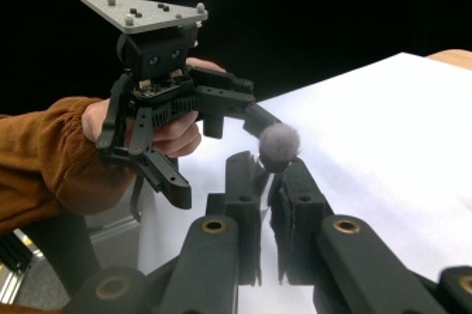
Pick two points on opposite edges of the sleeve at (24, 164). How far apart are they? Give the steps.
Actual span ≈ 12.1 cm
Endpoints: (15, 117), (36, 219)
Apparent span = √((36 - 15)² + (219 - 117)²) = 104 px
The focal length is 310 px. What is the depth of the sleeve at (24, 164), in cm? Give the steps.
Distance from the camera = focal length × actual span / apparent span = 310 × 12.1 / 104 = 36.1 cm
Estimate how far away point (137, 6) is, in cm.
22.6
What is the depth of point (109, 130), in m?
0.212
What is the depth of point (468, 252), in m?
0.227
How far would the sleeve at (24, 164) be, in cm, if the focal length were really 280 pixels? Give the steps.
Distance from the camera = focal length × actual span / apparent span = 280 × 12.1 / 104 = 32.6 cm
